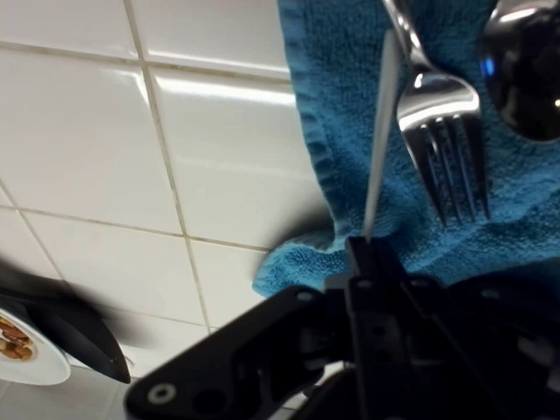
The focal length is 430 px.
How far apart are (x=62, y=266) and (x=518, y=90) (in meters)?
0.310

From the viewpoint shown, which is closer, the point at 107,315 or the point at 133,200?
the point at 133,200

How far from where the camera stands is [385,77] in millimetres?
149

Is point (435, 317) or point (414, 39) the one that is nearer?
point (435, 317)

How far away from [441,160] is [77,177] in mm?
190

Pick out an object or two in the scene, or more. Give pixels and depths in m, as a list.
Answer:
- fork (438, 105): 0.150 m
- white spoon (382, 122): 0.160 m
- metal spoon (537, 76): 0.133 m
- black utensil (82, 335): 0.341 m

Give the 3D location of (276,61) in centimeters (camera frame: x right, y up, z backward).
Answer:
(-0.1, 5.6, -16.3)

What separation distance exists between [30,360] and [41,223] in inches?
7.96

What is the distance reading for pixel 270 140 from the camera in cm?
19.2

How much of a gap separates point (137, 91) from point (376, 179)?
11.0 centimetres

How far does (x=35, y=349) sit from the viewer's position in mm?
388

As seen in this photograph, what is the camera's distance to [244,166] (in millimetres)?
207

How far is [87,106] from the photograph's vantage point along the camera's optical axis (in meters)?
0.201

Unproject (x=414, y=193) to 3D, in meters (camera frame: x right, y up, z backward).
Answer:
(0.059, 0.007, -0.185)

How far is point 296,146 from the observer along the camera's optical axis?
191 mm

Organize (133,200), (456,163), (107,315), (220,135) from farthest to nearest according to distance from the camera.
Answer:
(107,315) > (133,200) > (220,135) > (456,163)

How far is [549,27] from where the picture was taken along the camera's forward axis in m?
0.125

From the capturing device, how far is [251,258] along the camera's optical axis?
0.262 meters
